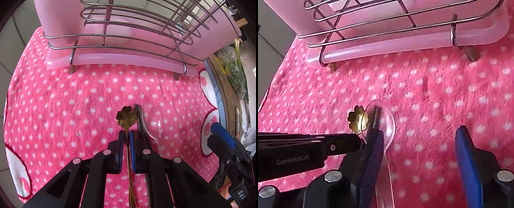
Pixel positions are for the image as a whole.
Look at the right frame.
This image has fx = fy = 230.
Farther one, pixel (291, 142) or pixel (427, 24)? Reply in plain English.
Pixel (427, 24).
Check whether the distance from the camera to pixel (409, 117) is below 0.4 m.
Yep.
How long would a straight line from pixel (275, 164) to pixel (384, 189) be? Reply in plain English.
It's about 0.103 m.
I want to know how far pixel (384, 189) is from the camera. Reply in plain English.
0.193 m.
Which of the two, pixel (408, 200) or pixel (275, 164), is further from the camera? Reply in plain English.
I think pixel (408, 200).
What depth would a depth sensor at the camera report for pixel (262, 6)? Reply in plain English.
0.929 m or so.
